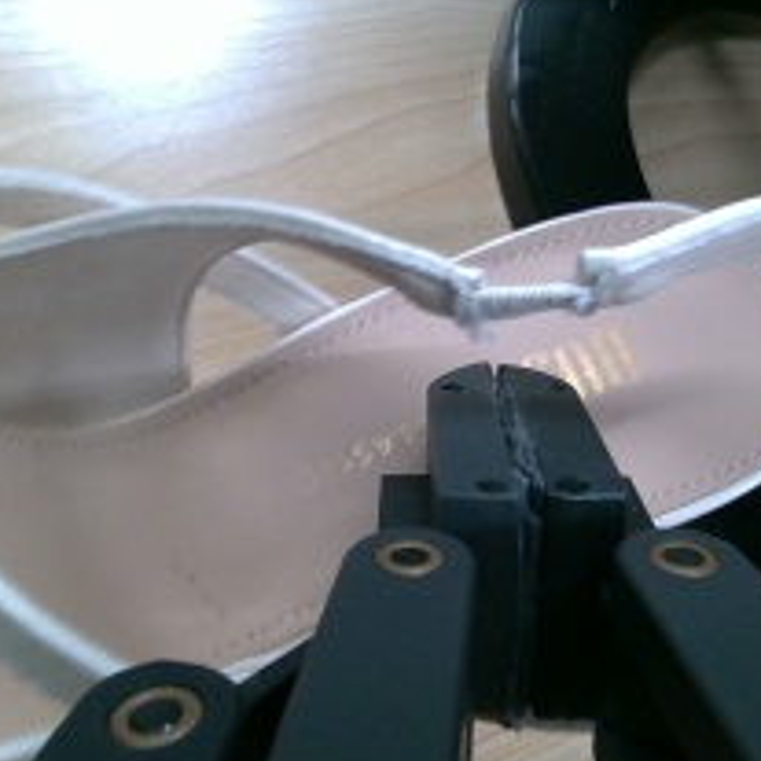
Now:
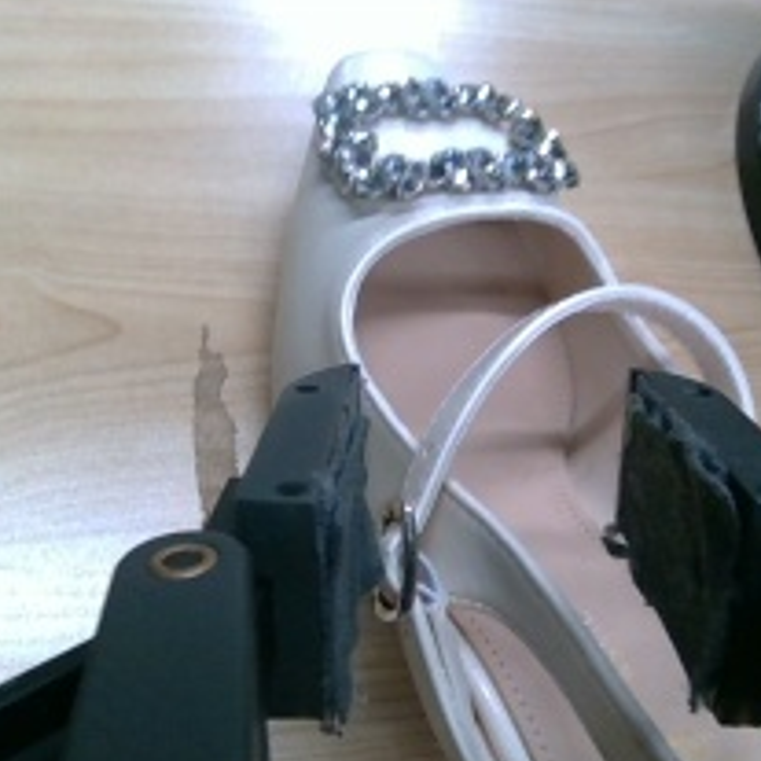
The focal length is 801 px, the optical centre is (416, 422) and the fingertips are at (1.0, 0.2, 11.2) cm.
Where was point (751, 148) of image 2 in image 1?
[505, 128]
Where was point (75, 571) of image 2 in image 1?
out of view
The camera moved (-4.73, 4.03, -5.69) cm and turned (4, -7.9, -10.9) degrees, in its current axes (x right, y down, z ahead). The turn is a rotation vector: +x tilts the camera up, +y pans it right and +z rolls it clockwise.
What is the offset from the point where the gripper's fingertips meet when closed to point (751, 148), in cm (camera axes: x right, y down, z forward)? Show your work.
Match in image 1: (505, 128)
Lens distortion: small
Without the rotation = (505, 128) rotated by (-4, 7.9, 10.9) degrees = (665, 215)
Shift in x = 665 - 751 = -86 px
Pixels from centre = 665 - 416 = 249 px
Depth = (focal length * move right - pixels from centre * move ahead) / shift = (801 * (-4.73) - 249 * (-5.69)) / (-86) = (-3788.73 - (-1416.81)) / (-86) = -2371.92 / (-86) = 27.6 cm
Right of the camera ~ 11.7 cm
Down from the camera ~ -9.5 cm
From the fingertips = (right, down, depth) - fingertips = (11.7, -9.5, 27.6) - (1.0, 0.2, 11.2) = (10.7, -9.7, 16.4) cm
Would the fingertips close on that exact spot? no
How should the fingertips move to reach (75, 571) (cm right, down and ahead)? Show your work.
Match in image 1: out of view, so can't triangulate
Depth by eye ~ 15.8 cm
Right of the camera = (x - centre x) * depth / focal length = (75 - 416) * 15.8 / 801 = -6.7 cm
Down from the camera = (y - centre y) * depth / focal length = (571 - 422) * 15.8 / 801 = 2.9 cm
From the fingertips = (right, down, depth) - fingertips = (-6.7, 2.9, 15.8) - (1.0, 0.2, 11.2) = (-7.7, 2.7, 4.6) cm
Would the fingertips close on that exact spot? no
